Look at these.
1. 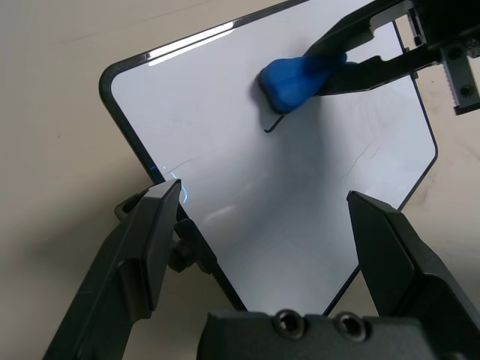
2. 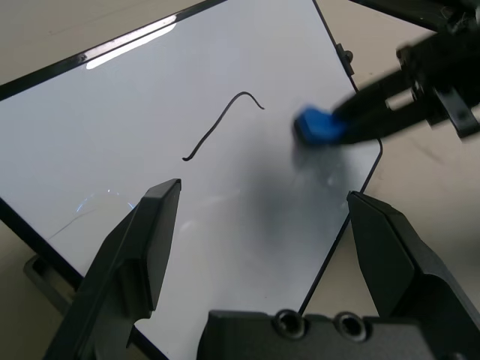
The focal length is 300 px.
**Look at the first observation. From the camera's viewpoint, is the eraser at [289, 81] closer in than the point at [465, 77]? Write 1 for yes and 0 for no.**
0

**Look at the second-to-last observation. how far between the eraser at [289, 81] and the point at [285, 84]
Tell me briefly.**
Somewhere around 0.3cm.

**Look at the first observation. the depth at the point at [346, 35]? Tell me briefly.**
Estimated at 18.8cm.

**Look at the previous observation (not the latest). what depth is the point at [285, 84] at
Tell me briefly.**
Looks like 19.2cm.

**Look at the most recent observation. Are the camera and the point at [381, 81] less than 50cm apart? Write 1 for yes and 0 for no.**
1

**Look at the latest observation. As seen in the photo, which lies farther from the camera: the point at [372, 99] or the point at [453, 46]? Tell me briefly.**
The point at [372, 99] is more distant.

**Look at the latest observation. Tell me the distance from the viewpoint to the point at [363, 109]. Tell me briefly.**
I'd estimate 24.3cm.

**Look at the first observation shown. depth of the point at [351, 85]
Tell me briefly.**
I'd say 20.0cm.

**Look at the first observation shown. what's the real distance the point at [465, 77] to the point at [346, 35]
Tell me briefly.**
About 7.3cm.

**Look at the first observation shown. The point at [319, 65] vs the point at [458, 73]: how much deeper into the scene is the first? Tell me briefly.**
5.4cm, approximately.

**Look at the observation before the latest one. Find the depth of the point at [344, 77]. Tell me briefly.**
Close to 20.3cm.

